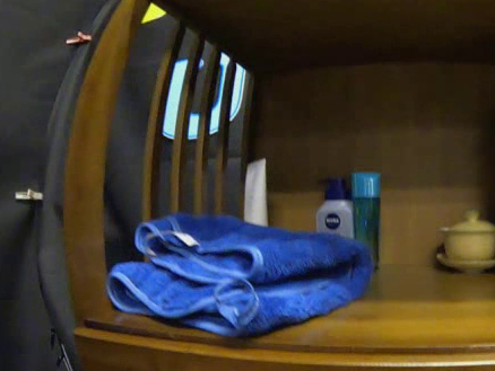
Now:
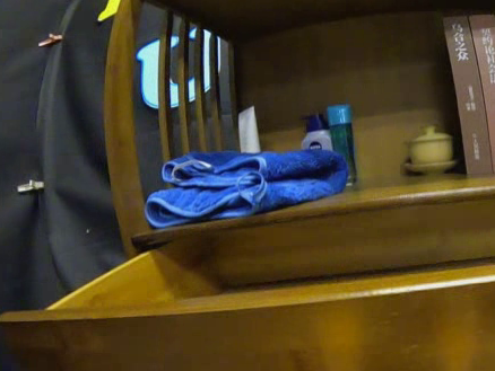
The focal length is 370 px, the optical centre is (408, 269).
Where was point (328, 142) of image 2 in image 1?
[348, 218]
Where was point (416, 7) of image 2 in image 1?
[475, 57]
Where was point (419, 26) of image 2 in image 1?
[475, 81]
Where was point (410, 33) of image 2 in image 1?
[464, 89]
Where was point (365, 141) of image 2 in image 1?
[393, 218]
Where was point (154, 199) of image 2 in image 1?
[117, 273]
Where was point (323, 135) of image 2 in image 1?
[344, 207]
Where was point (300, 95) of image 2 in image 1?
[323, 150]
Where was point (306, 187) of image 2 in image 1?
[316, 297]
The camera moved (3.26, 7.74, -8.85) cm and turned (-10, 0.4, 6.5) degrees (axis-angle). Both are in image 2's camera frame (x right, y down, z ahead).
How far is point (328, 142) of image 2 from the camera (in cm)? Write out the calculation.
Same point in image 1: (348, 218)
Lens distortion: too large to triangulate
Depth: about 54.4 cm
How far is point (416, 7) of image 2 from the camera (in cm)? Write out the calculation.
Same point in image 1: (475, 57)
Lens distortion: too large to triangulate
Depth: about 49.7 cm
